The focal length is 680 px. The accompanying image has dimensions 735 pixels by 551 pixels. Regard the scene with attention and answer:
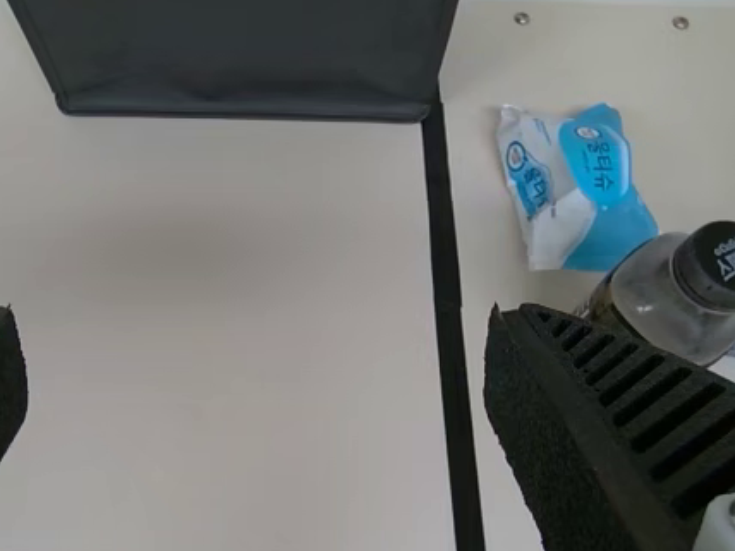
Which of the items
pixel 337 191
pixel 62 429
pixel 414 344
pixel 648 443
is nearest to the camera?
pixel 648 443

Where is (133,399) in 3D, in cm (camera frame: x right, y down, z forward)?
(-15.2, 8.1, 42.6)

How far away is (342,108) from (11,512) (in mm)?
365

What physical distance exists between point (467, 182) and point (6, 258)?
344 millimetres

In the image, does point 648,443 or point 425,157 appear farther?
point 425,157

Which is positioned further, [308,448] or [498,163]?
[498,163]

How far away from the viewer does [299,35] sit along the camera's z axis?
460 mm

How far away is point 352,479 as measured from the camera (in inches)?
16.54

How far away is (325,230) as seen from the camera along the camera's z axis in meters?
0.493

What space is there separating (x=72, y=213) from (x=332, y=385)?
8.98 inches

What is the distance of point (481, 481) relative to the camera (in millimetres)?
429

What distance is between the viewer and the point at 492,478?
431 mm

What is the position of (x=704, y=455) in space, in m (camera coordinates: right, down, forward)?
(0.038, 0.020, 0.079)

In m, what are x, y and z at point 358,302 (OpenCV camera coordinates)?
(-0.007, 0.019, 0.471)

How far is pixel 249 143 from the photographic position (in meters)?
0.519

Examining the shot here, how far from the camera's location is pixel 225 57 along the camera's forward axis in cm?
47.4

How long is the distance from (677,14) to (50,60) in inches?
20.82

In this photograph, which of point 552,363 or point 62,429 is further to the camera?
point 62,429

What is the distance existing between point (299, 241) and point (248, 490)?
17.7cm

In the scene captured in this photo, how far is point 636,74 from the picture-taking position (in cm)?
58.7

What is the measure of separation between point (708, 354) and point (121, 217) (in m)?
0.381

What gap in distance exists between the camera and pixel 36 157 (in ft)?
1.623

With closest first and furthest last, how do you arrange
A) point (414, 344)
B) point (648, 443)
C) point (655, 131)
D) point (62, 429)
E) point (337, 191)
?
1. point (648, 443)
2. point (62, 429)
3. point (414, 344)
4. point (337, 191)
5. point (655, 131)
